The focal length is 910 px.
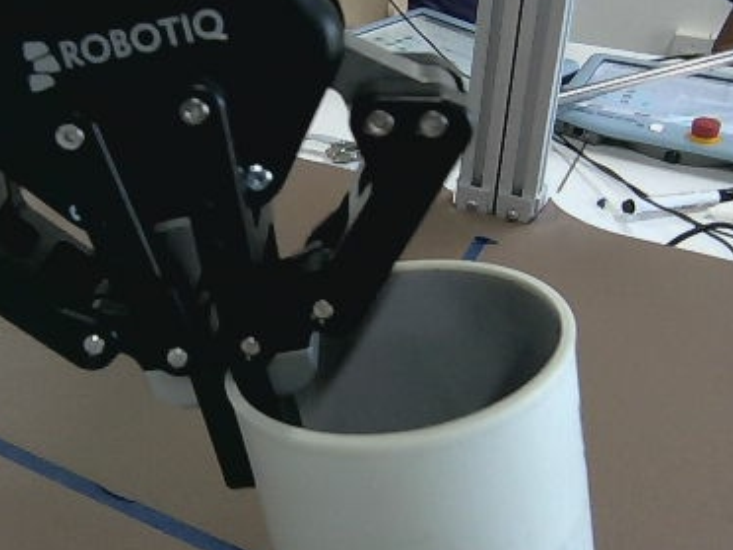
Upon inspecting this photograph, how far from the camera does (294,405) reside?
23.7 cm

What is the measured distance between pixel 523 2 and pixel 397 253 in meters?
0.492

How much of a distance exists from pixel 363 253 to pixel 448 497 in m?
0.054

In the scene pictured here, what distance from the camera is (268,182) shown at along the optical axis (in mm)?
193

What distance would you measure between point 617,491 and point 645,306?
17.9 centimetres

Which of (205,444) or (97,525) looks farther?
(205,444)

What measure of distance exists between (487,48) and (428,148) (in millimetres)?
512

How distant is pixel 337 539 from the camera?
0.206 metres

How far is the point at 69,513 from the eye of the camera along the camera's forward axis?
1.571 ft

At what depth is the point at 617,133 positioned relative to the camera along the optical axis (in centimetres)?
106.9

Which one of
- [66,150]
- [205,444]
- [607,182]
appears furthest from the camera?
[607,182]

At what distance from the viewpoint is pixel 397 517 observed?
19.9 cm

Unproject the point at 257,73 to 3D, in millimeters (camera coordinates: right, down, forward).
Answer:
(-21, -40, 177)

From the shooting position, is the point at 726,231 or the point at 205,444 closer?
the point at 205,444

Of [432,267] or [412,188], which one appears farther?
[432,267]

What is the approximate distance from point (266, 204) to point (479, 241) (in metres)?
0.521

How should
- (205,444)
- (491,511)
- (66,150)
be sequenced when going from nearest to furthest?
(66,150) < (491,511) < (205,444)

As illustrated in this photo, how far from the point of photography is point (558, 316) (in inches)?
8.43

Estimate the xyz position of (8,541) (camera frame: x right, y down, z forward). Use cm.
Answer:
(-18.4, 13.7, 46.2)

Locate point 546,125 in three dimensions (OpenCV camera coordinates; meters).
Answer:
(0.132, -0.111, 0.685)

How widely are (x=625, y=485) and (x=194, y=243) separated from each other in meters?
0.387

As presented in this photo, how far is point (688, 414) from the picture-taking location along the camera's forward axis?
569 mm

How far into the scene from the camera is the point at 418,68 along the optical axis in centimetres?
18.7
